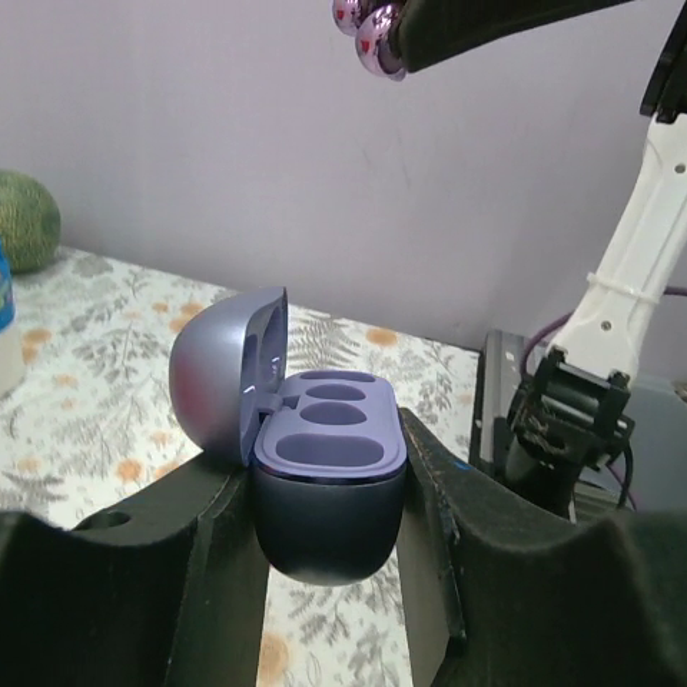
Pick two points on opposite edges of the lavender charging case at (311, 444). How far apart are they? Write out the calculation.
Physical size ≈ 5.4 cm
Opposite edges: (218, 303), (386, 559)
Size in pixels = √((386 - 218)² + (559 - 303)²) = 306 px
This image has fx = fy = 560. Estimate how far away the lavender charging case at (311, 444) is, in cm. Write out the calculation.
Depth = focal length × physical size / size in pixels = 560 × 5.4 / 306 = 9.9 cm
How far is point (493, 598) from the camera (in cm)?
5.0
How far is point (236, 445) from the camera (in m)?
0.093
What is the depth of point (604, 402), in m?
0.405
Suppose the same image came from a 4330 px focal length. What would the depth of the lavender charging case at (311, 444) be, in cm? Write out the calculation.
Depth = focal length × physical size / size in pixels = 4330 × 5.4 / 306 = 76.4 cm
